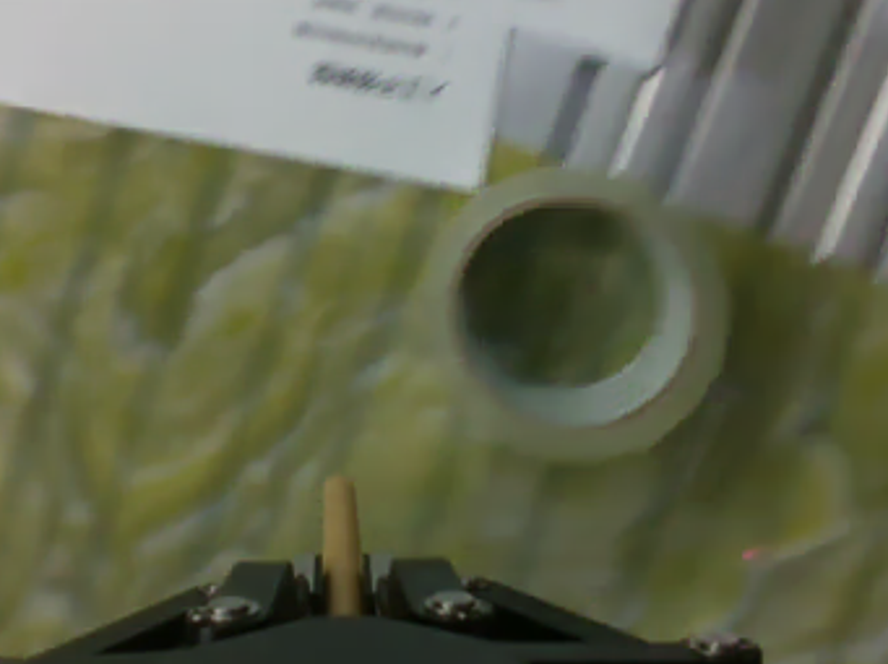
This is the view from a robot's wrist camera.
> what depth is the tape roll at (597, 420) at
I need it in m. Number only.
0.395
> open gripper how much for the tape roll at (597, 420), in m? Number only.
0.090
